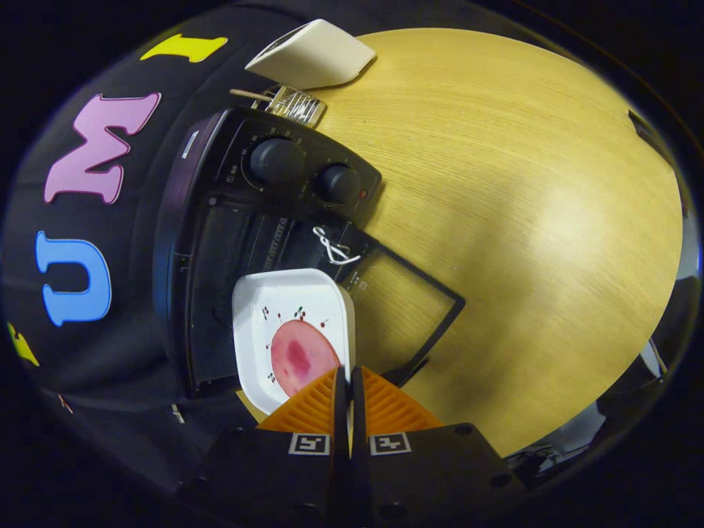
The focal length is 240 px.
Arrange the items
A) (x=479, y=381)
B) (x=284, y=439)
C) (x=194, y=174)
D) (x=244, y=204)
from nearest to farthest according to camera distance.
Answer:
(x=284, y=439) → (x=194, y=174) → (x=244, y=204) → (x=479, y=381)

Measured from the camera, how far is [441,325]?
0.223 metres

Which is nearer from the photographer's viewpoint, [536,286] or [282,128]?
[282,128]

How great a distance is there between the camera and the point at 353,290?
288 mm

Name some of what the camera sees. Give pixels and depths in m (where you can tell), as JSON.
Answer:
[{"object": "thin wooden stick", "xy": [249, 94]}, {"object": "round wooden desk", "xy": [537, 220], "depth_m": 0.171}, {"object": "dark booth wall", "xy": [119, 242]}, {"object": "small wire rack", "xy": [295, 104]}]

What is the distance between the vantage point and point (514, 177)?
180 mm

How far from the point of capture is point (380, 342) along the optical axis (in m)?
0.266

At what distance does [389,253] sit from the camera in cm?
25.8

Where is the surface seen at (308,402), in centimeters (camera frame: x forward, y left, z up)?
(10.0, 2.2, -7.9)

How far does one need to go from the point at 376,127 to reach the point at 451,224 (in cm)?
17.7

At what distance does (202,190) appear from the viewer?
12.7 centimetres

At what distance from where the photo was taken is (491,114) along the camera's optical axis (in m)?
0.178

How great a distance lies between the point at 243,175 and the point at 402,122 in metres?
0.216

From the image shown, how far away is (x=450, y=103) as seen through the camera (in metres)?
0.205

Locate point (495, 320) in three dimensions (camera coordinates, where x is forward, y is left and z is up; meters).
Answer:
(0.195, -0.138, -0.061)

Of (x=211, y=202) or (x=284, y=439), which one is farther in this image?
(x=211, y=202)

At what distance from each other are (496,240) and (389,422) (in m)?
0.197

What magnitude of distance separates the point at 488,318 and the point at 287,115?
435 mm
